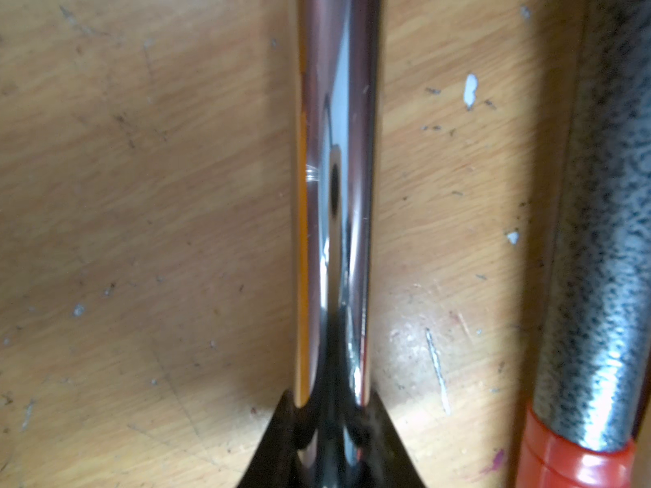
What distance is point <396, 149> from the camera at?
Roughly 7.8 cm from the viewpoint.
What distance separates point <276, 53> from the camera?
Close to 7.2 cm.
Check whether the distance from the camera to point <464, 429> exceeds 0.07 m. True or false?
true
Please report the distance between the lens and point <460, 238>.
Maybe 8.3 cm.
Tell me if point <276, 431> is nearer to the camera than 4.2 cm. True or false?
false
